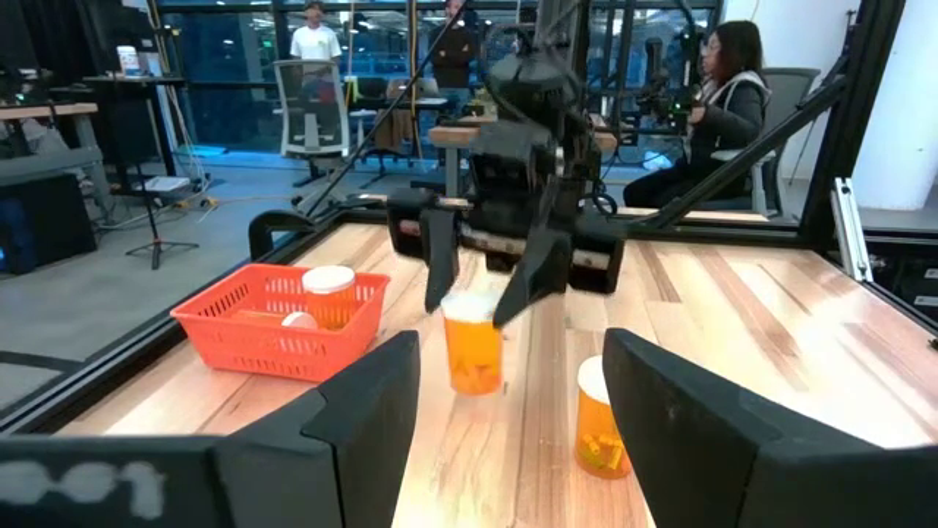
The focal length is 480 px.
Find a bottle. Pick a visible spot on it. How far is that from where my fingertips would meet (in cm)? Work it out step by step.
Where the fingertips would meet: pixel (516, 352), depth ≈ 11.0 cm
Bottle: pixel (472, 348), depth ≈ 33.1 cm
Ahead = object depth − fingertip depth = 33.1 − 11.0 = 22.1 cm
Right of the fingertips ≈ -1.0 cm
Down from the fingertips ≈ 3.6 cm
Total distance = √(ahead² + right² + down²) = √(22.1² + (-1.0)² + 3.6²) = 22.4 cm
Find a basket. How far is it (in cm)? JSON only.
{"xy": [235, 326], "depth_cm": 36.7}
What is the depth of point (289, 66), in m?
3.203
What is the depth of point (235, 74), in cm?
402.0
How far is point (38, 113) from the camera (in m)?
2.775
